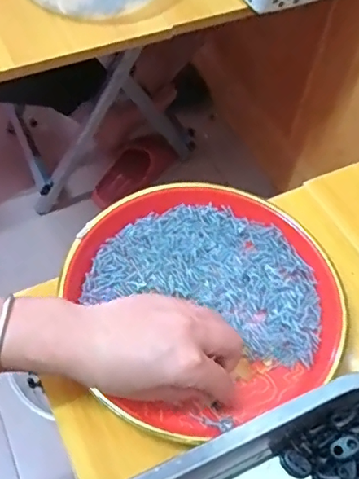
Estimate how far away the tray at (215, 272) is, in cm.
43.5
